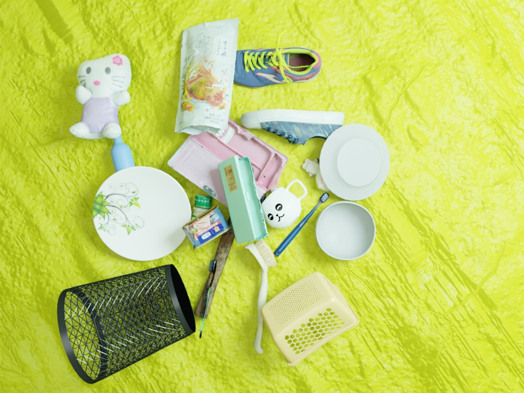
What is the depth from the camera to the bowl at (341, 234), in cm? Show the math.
Edge pixels: (315, 230), (375, 230)
Real size across the line of sight ~ 13.7 cm
Apparent size = 375 - 315 = 60 px
Focal length ~ 500 px
Distance = focal length * real size / apparent size = 500 * 13.7 / 60 = 114.2 cm
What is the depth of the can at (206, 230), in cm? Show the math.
Edge pixels: (188, 237), (224, 216)
Real size across the line of sight ~ 9.4 cm
Apparent size = sqrt((224 - 188)**2 + (237 - 216)**2) = 42 px
Distance = focal length * real size / apparent size = 500 * 9.4 / 42 = 111.9 cm
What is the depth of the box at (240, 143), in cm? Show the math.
Edge pixels: (189, 135), (267, 191)
Real size across the line of sight ~ 22.1 cm
Apparent size = sqrt((267 - 189)**2 + (191 - 135)**2) = 96 px
Distance = focal length * real size / apparent size = 500 * 22.1 / 96 = 115.1 cm
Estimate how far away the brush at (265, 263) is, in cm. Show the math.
Edge pixels: (252, 242), (262, 352)
Real size across the line of sight ~ 25.7 cm
Apparent size = sqrt((262 - 252)**2 + (352 - 242)**2) = 110 px
Distance = focal length * real size / apparent size = 500 * 25.7 / 110 = 116.8 cm
